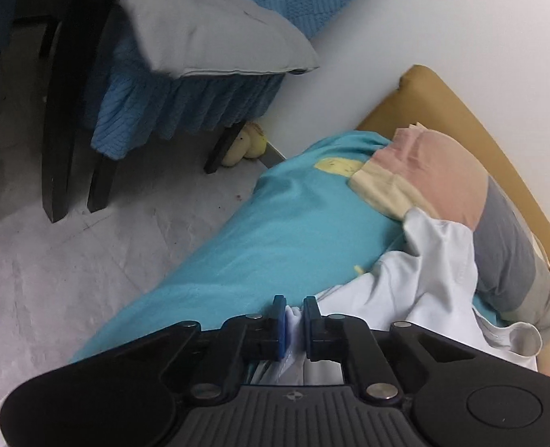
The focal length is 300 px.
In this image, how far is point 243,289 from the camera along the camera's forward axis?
0.647 feet

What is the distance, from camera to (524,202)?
0.560 m

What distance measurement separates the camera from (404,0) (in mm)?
625

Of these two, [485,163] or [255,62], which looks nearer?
[255,62]

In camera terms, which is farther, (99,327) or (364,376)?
(99,327)

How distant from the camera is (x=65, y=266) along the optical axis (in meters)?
0.492

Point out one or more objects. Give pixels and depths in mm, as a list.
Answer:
- striped pillow (495, 225): 359 mm
- white T-shirt (425, 293): 195 mm
- mustard headboard (475, 123): 578 mm
- chair (194, 101): 512 mm
- pale floor (49, 272): 464 mm
- grey cushion (211, 34): 365 mm

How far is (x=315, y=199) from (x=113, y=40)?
1.214 ft

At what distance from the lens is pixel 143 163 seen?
75.8 centimetres

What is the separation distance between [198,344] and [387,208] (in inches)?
11.51

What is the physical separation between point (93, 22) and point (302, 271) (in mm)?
412

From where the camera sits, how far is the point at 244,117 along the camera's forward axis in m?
0.691

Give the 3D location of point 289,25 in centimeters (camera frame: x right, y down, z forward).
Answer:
(2.4, -42.8, 54.8)

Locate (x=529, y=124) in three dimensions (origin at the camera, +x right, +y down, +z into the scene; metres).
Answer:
(0.694, -0.284, 0.571)

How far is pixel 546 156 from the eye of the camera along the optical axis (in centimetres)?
56.7

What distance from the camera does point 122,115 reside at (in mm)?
433

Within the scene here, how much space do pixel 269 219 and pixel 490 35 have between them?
82.6 centimetres
